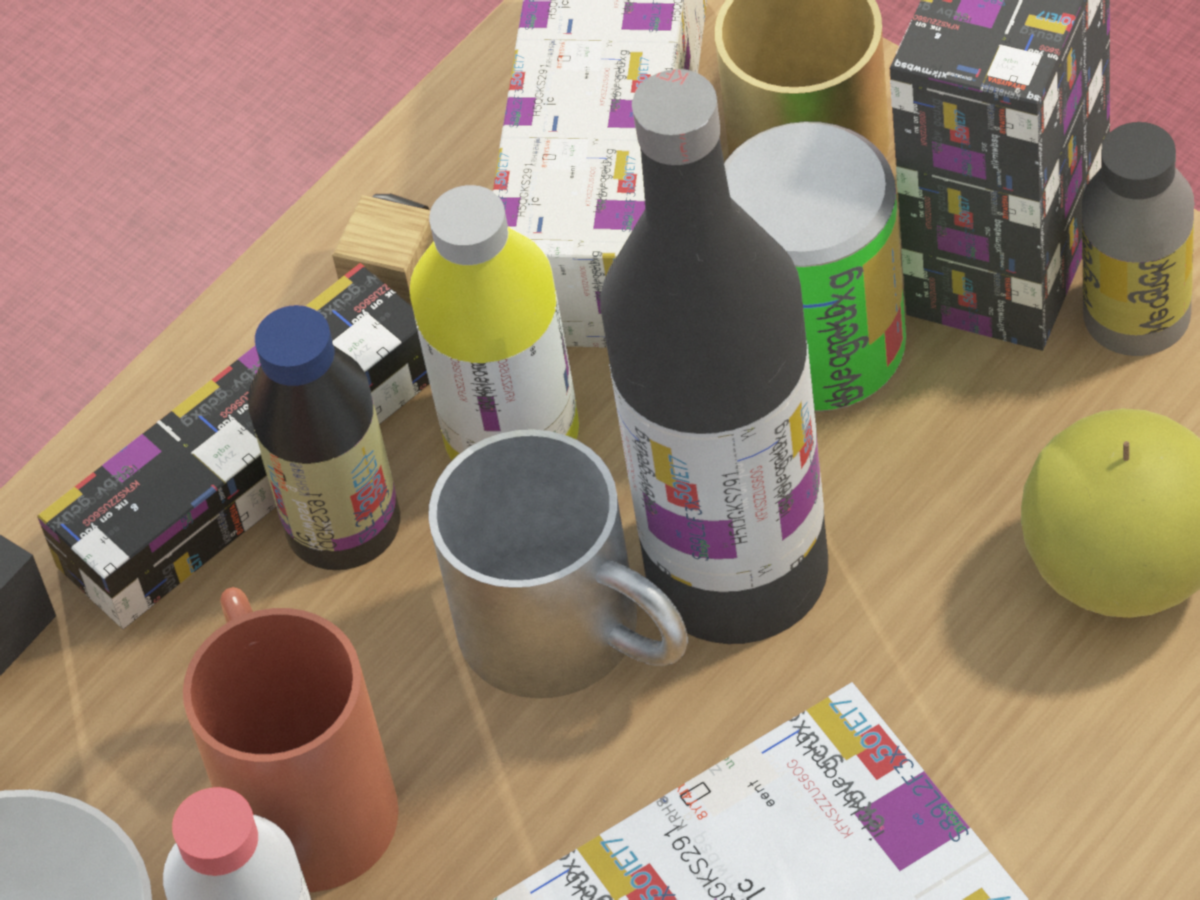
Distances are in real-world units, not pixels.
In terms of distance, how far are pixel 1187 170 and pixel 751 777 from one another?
110.8cm

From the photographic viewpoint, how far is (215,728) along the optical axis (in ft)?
5.328

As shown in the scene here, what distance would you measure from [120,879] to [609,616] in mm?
220

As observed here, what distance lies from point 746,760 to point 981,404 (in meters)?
0.207

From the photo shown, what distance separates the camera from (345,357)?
1.662m

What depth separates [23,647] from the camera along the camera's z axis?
172.2 centimetres

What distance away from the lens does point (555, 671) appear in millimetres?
1669

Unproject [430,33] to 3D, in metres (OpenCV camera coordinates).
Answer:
(-0.114, -0.279, 2.777)

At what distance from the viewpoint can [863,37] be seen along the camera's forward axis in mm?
1806

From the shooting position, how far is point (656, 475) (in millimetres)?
1605

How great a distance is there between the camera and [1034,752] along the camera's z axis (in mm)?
1648

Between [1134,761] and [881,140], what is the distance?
12.68 inches

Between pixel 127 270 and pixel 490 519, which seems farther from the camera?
pixel 127 270

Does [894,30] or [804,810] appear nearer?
[804,810]

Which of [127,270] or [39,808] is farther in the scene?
[127,270]

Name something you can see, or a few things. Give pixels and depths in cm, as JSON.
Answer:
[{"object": "mug", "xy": [535, 532], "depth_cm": 171.5}, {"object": "block", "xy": [384, 242], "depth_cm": 178.4}]

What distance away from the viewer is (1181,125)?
8.754 feet

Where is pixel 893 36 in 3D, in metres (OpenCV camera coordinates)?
(0.194, -0.273, 2.735)
